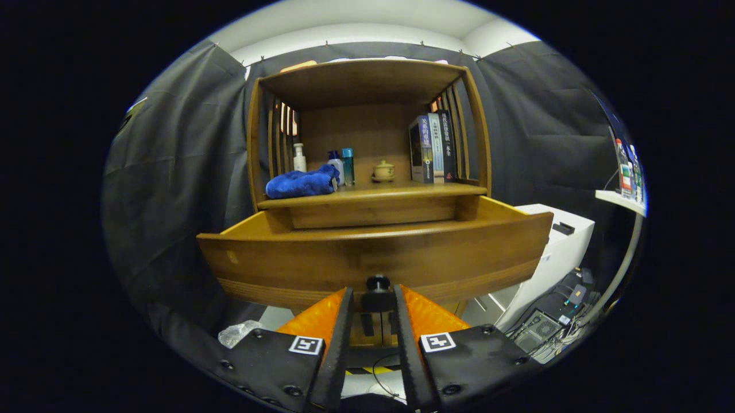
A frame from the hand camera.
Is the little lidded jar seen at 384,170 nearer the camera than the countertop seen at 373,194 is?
no
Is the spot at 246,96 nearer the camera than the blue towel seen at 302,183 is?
no
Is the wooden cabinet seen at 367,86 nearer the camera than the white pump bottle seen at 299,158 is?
yes
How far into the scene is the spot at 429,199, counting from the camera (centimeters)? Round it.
Maybe 52 centimeters.
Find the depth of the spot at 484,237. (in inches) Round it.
The spot at 484,237 sits about 6 inches away.
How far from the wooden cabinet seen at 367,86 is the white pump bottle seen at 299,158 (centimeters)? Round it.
37 centimeters or so.
